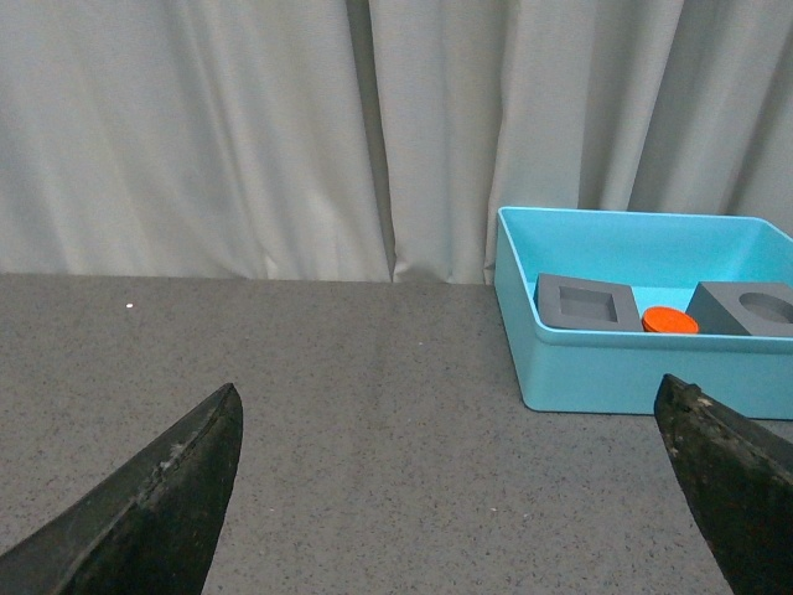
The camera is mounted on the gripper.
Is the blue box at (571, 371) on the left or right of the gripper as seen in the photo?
right
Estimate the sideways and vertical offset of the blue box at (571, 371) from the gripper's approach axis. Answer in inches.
5.5 right, 7.6 down
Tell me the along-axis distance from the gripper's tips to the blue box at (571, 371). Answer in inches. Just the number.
10.1
